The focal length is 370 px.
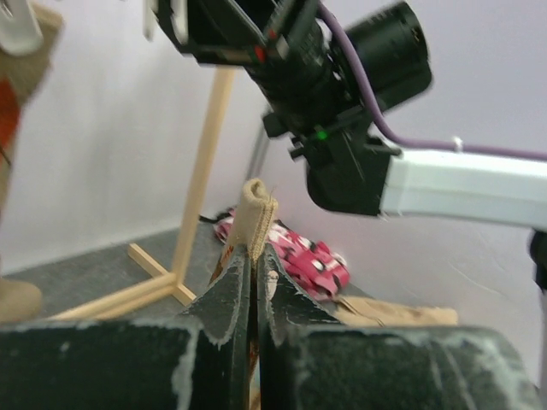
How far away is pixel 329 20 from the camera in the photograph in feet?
0.796

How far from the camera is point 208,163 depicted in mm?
554

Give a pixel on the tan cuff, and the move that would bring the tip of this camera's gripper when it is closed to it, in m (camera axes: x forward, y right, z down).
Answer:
[260,209], offset (-0.020, 0.003, -0.017)

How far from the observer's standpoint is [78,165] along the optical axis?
0.623 meters

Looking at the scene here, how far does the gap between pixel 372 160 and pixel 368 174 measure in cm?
1.2

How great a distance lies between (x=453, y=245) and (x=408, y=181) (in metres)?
0.554

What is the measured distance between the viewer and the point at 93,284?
0.615 metres

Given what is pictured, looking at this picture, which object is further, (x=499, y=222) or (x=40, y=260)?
(x=40, y=260)

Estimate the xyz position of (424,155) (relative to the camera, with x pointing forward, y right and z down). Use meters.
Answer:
(0.294, 0.118, -0.039)

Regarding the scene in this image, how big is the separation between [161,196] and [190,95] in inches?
9.05

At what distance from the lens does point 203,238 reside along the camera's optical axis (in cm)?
85.5

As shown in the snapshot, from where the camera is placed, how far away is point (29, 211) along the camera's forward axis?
0.590 metres

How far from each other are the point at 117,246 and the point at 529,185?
68.0 centimetres

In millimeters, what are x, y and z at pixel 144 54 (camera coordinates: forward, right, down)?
(631, -224, -262)

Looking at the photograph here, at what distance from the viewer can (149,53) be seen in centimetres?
63.9

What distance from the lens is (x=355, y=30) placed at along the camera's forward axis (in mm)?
268

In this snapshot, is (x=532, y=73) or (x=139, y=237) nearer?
(x=532, y=73)

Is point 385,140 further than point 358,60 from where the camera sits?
Yes
